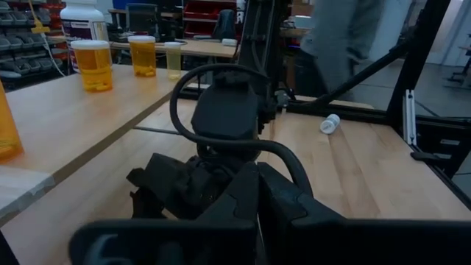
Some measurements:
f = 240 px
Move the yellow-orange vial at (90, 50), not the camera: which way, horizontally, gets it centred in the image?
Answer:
right
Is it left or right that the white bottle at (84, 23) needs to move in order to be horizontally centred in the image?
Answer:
right
